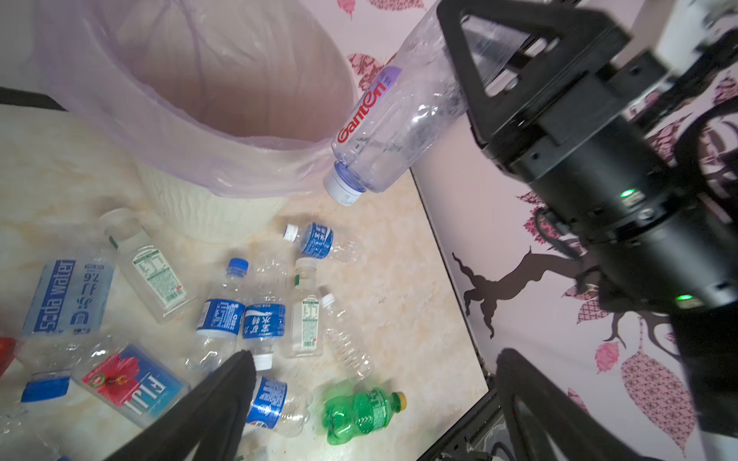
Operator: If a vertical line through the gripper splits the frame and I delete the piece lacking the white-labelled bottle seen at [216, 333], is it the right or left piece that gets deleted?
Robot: Right.
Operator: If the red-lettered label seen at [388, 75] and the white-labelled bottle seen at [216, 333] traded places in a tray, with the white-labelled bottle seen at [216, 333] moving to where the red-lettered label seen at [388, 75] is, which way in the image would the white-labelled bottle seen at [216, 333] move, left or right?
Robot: Right.
